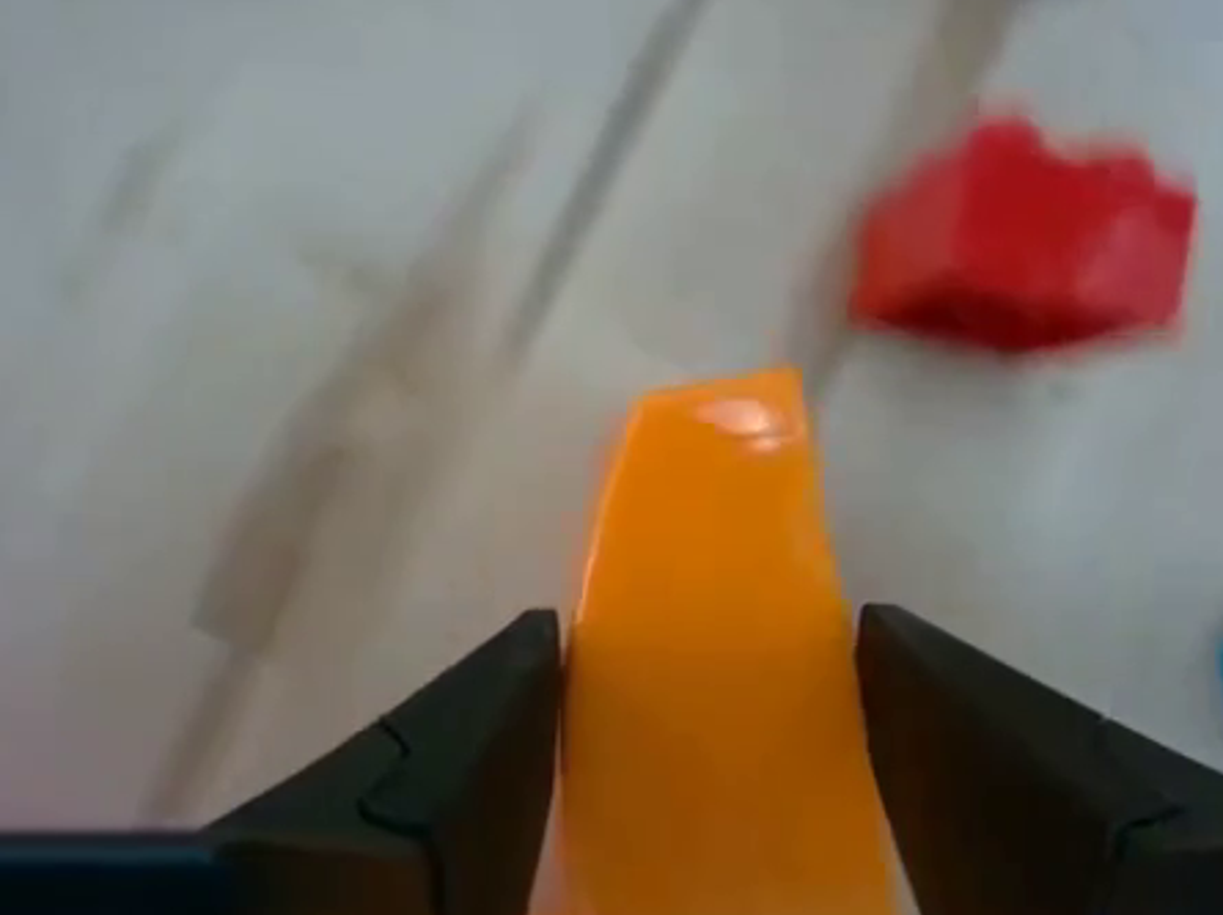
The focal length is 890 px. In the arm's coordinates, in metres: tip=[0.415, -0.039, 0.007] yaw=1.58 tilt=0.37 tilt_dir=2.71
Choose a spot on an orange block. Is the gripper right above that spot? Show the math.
Orange block: pixel (726, 861)
Spot straight below the gripper: (716, 642)
Gap right in the image ~ -0.001 m
Gap up in the image ~ -0.022 m
Image right, in the arm's axes = (cos(yaw), sin(yaw)) = (cos(1.58), sin(1.58)) = (-0.009, 1.000)
Image up, in the arm's axes = (-sin(yaw), cos(yaw)) = (-1.000, -0.009)
Move = gap right * image right + gap up * image up = -0.001 * (-0.009, 1.000) + (-0.022) * (-1.000, -0.009) = (0.022, -0.001) m
Goal = tip + move = (0.415, -0.039) + (0.022, -0.001) = (0.437, -0.040) m
Distance to move = sqrt(0.022**2 + (-0.001)**2) = 0.022 m
Lined up (within 0.02 m)? 0.022 >= 0.02, so no
